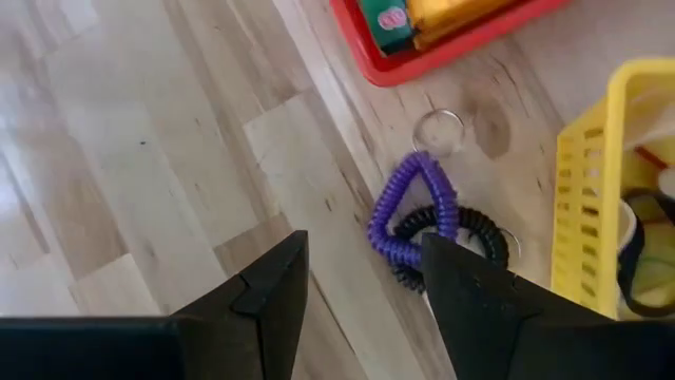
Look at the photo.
| the yellow basket located at (x=640, y=91) offset from gripper (L/R) | right: 9 centimetres |
| end effector lateral offset to the purple coil | right: 2 centimetres |
| pre-approach end effector alignment for the red basket located at (x=390, y=70) | right: 1 centimetre / up: 5 centimetres |
